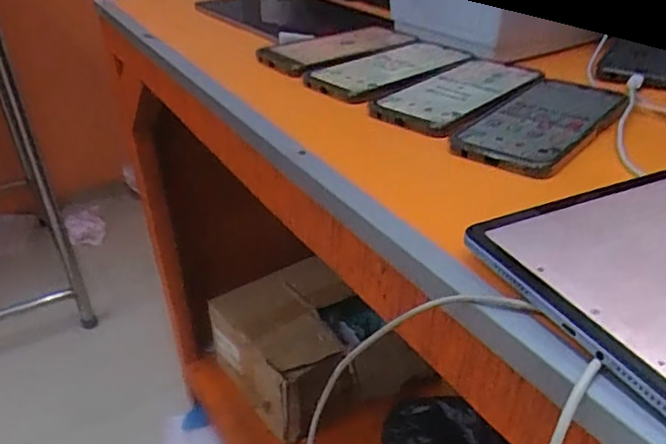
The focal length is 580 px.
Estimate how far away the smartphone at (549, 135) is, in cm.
44.5
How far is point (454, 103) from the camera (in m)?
0.49
